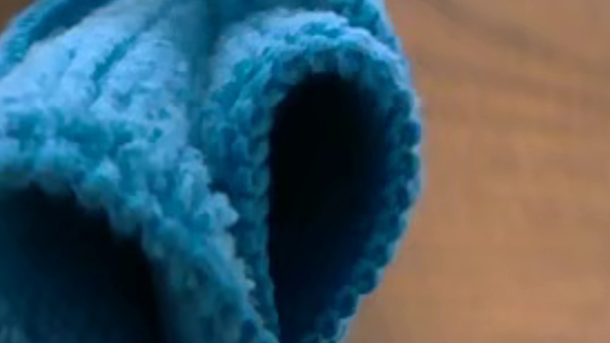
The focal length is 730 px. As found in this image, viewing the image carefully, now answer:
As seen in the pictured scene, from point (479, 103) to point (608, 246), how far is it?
72mm

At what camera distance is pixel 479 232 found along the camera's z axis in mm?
256

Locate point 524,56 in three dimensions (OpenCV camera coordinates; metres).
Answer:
(0.077, -0.041, 0.272)

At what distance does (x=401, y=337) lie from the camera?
9.48 inches

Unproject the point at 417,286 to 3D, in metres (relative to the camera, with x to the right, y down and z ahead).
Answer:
(0.036, 0.038, 0.245)

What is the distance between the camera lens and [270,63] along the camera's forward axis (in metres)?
0.086

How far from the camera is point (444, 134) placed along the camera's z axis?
0.837 ft

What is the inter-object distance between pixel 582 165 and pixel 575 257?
0.109ft

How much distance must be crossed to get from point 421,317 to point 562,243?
62 millimetres

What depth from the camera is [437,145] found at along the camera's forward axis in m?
0.254

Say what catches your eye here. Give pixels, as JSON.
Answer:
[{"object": "cloth", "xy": [161, 210]}]

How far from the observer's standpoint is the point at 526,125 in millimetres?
268

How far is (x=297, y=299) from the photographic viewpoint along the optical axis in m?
0.095

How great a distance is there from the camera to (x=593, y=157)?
278 millimetres

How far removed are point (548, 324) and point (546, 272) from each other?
1.8cm
